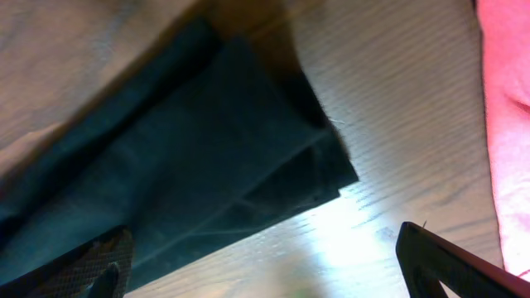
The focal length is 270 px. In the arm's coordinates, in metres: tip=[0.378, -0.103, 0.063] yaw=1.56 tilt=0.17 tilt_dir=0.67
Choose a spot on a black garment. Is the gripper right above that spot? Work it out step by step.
Black garment: at (203, 156)
Going straight down, the gripper lands at: (249, 139)
Error right in the picture ≈ -0.025 m
Error up in the picture ≈ 0.000 m
Picture right, in the arm's axes = (cos(yaw), sin(yaw)) = (cos(1.56), sin(1.56)) = (0.011, 1.000)
Picture up, in the arm's axes = (-sin(yaw), cos(yaw)) = (-1.000, 0.011)
Move = error right · picture right + error up · picture up = -0.025 · (0.011, 1.000) + 0.000 · (-1.000, 0.011) = (0.000, -0.025) m
Target = tip + move = (0.378, -0.103) + (0.000, -0.025) = (0.378, -0.128) m
Distance to move = √(0.000² + (-0.025)²) = 0.025 m
Lined up (within 0.02 m)? 0.025 ≥ 0.02, so no
